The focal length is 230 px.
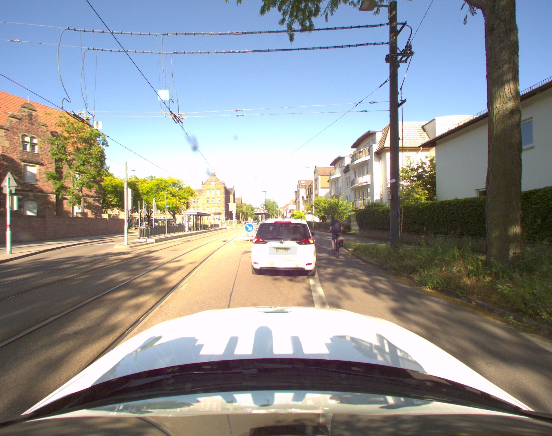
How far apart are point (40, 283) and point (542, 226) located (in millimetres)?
14125

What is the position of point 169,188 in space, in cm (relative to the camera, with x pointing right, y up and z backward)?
(-2474, 673, -5232)

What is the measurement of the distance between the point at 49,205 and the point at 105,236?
13.9 m

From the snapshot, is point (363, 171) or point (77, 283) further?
point (363, 171)

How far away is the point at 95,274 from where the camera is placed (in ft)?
22.3

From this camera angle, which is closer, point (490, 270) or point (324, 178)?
point (490, 270)

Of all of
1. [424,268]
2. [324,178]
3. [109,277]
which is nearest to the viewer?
[424,268]

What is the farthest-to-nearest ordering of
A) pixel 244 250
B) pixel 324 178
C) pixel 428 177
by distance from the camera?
pixel 324 178 > pixel 428 177 > pixel 244 250

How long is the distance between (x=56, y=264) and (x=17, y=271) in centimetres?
142

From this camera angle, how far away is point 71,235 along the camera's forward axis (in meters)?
22.7

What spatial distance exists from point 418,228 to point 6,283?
1599cm

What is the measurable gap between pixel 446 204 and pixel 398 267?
585 centimetres

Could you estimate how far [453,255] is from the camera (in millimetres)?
5457

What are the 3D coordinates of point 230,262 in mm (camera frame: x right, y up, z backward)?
(-1698, -1664, -8455)

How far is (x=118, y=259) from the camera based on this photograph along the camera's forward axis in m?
9.91

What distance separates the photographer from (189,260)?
29.9 ft

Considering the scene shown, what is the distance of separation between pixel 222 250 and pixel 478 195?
1875cm

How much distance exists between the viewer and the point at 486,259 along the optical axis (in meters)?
4.85

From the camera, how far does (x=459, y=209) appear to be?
956 cm

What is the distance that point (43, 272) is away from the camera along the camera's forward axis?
24.3ft

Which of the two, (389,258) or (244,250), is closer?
(389,258)

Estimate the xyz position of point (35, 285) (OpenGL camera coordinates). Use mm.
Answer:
(-6273, -1737, -5742)

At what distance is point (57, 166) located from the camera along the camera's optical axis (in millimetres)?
29893
